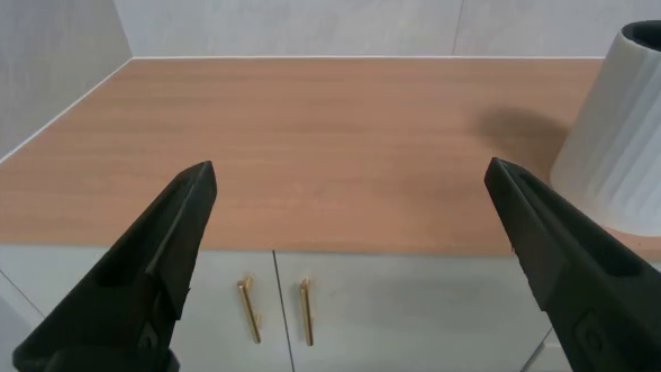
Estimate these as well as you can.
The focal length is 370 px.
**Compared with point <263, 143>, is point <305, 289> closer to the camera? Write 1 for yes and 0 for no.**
1

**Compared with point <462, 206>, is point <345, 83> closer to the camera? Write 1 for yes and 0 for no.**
0

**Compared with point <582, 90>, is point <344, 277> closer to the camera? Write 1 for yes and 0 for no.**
1

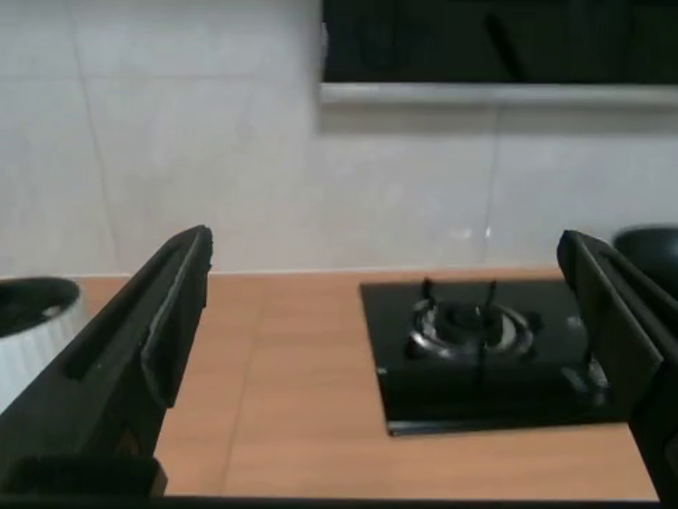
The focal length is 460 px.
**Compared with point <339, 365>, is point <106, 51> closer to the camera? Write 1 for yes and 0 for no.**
0

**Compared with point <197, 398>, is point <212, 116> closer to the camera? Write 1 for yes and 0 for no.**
0

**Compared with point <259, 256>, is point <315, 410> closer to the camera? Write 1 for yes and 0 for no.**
1

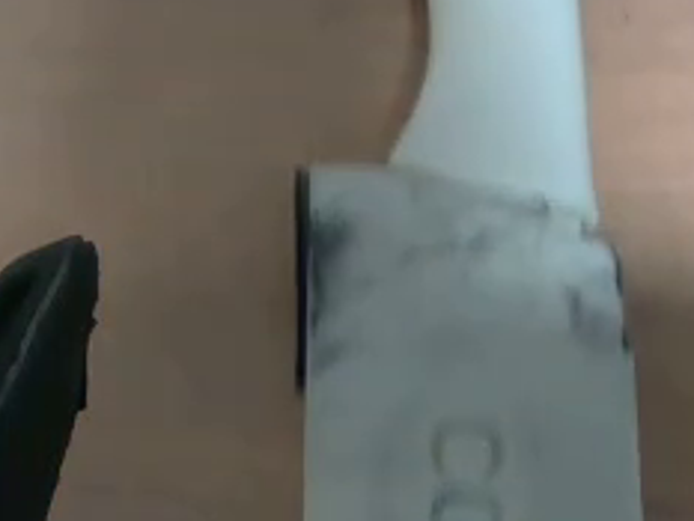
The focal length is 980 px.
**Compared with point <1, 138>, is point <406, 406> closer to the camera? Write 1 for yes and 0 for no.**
1

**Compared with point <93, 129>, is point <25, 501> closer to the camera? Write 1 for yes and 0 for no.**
1

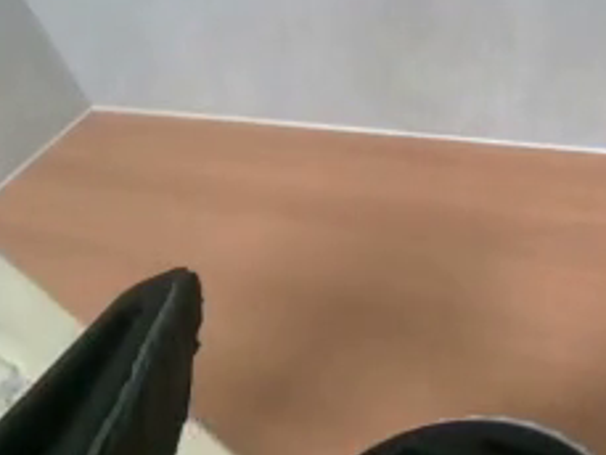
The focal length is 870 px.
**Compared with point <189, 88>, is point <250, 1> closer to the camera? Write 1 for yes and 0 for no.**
1

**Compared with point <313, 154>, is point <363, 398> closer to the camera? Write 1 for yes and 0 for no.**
1

